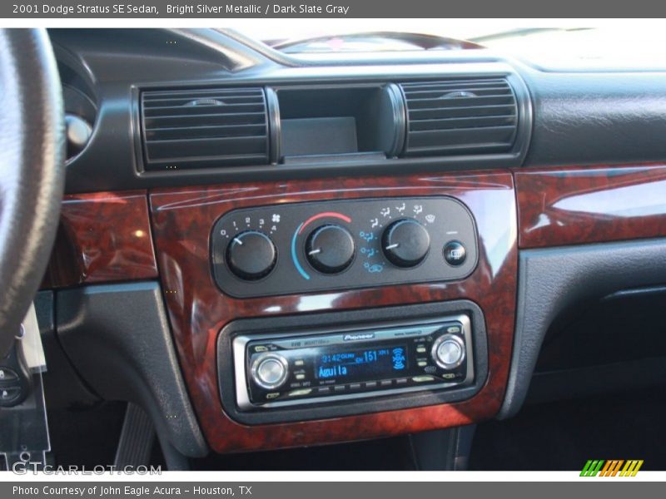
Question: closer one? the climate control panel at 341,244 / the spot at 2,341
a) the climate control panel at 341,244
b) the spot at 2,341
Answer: b) the spot at 2,341

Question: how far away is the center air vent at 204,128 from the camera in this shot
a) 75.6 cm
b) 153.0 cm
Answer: a) 75.6 cm

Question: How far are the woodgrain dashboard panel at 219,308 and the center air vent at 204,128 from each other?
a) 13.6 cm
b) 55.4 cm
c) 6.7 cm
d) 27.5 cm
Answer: a) 13.6 cm

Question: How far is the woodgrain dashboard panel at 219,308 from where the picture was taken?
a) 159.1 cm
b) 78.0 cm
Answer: b) 78.0 cm

